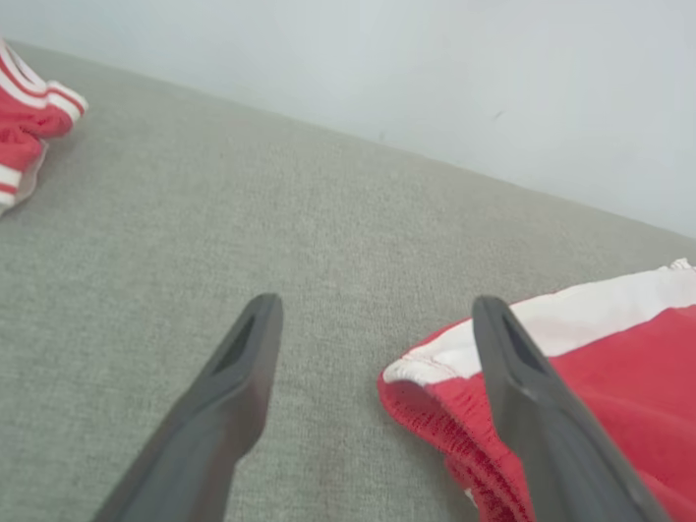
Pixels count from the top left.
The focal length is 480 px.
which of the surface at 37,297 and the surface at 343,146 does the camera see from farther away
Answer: The surface at 343,146.
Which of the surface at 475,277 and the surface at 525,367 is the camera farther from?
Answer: The surface at 475,277.
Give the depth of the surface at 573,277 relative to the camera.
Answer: About 303 millimeters.
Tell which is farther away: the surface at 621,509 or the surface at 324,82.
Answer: The surface at 324,82.
